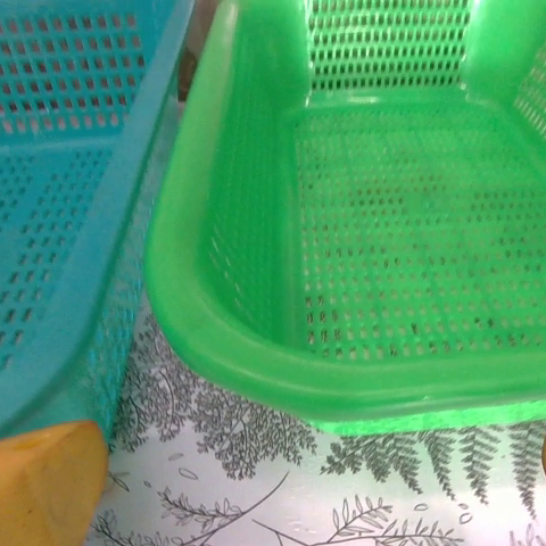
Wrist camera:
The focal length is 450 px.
<question>Would cropping away the left half of the photo leave the part of the teal basket at (64, 90) in it?</question>
<answer>no</answer>
<question>Should a planner that only sees the left half of the picture be able to grasp the teal basket at (64, 90)?</question>
<answer>yes</answer>
